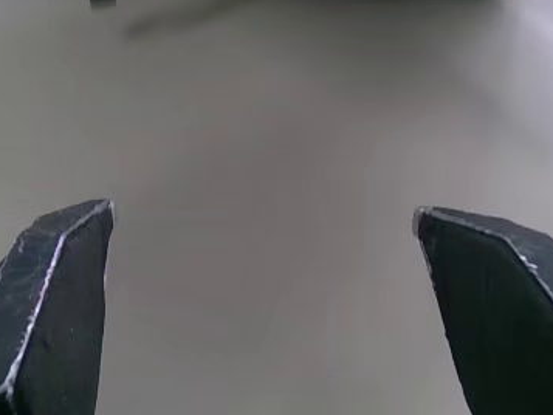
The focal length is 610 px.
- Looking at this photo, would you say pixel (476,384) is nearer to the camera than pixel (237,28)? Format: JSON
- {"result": true}
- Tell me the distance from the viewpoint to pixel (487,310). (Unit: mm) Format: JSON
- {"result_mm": 83}
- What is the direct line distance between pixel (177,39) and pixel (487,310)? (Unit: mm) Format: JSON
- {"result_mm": 169}
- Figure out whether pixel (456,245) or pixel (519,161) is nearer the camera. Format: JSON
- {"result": "pixel (456,245)"}
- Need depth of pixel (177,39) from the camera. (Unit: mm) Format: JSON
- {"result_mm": 220}
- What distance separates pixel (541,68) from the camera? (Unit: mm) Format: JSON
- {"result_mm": 215}
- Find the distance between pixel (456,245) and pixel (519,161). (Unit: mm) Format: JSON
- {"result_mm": 116}
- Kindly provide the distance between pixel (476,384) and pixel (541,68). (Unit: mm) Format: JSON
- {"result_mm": 161}
